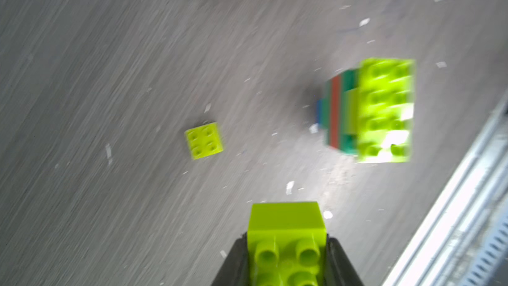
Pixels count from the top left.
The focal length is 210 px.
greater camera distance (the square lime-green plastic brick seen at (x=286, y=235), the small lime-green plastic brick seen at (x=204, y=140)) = small lime-green plastic brick
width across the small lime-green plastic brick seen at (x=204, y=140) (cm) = 3.5
